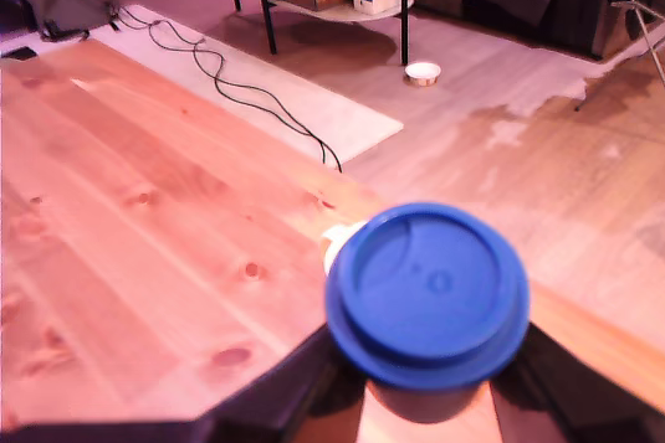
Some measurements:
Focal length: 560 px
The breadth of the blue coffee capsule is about 3.5 cm.
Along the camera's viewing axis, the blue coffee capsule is 9.2 cm out.
